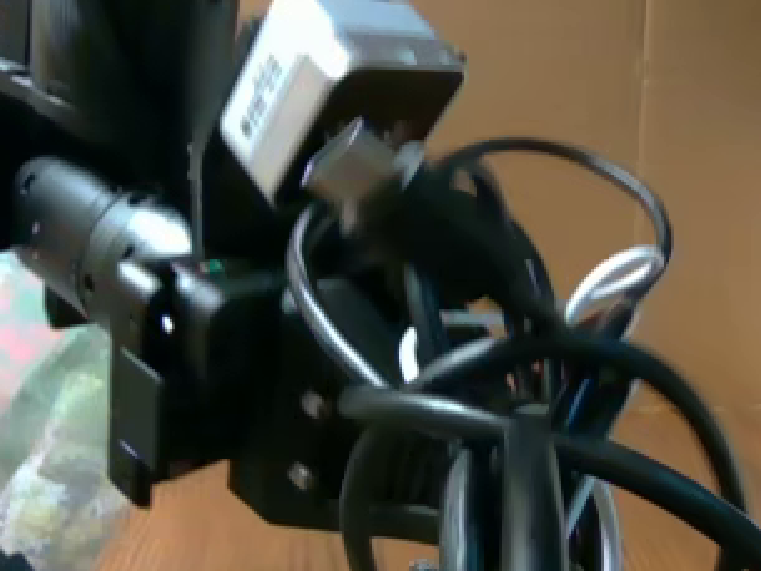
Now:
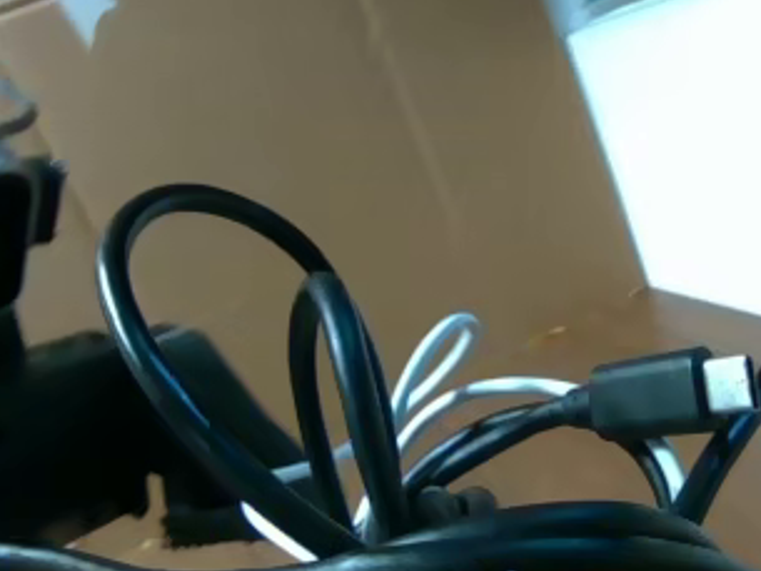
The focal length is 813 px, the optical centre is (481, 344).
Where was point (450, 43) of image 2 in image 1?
[709, 98]
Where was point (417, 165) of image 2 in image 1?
[625, 199]
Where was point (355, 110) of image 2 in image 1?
[593, 124]
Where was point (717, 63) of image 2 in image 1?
out of view
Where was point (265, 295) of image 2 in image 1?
hidden
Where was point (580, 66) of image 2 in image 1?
out of view
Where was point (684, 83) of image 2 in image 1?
out of view
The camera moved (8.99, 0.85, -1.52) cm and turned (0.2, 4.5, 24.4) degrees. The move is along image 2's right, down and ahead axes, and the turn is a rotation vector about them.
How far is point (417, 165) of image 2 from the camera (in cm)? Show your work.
Same point in image 1: (625, 199)
Lens distortion: small
With the camera's turn undone = (625, 199) rotated by (-0.2, -4.5, -24.4) degrees = (490, 170)
Shift in x = 490 - 417 = 73 px
Pixels from centre = 490 - 481 = 9 px
Depth = (focal length * move right - pixels from centre * move ahead) / shift = (813 * 8.99 - 9 * (-1.52)) / 73 = (7308.87 - (-13.68)) / 73 = 7322.55 / 73 = 100.3 cm
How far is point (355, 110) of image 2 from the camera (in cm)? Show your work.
Same point in image 1: (593, 124)
Lens distortion: small
With the camera's turn undone = (593, 124) rotated by (-0.2, -4.5, -24.4) degrees = (431, 114)
Shift in x = 431 - 355 = 76 px
Pixels from centre = 431 - 481 = -50 px
Depth = (focal length * move right - pixels from centre * move ahead) / shift = (813 * 8.99 - (-50) * (-1.52)) / 76 = (7308.87 - 76) / 76 = 7232.87 / 76 = 95.2 cm
